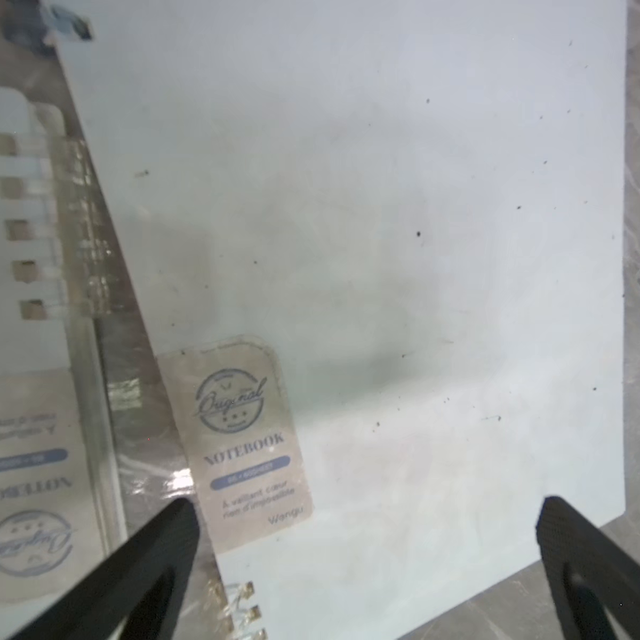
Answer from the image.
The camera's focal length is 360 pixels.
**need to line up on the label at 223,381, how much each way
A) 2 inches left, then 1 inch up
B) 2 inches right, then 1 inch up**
A

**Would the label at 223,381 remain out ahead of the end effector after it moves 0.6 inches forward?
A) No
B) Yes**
B

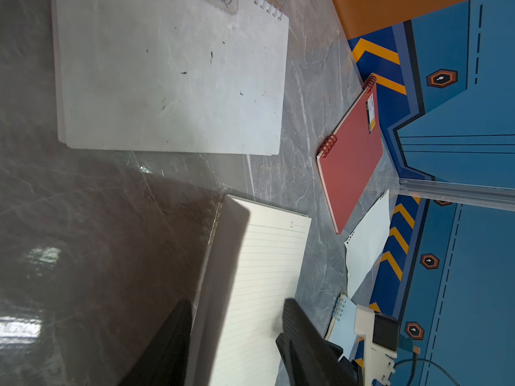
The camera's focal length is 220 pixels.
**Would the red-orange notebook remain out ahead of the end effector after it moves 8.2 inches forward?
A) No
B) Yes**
B

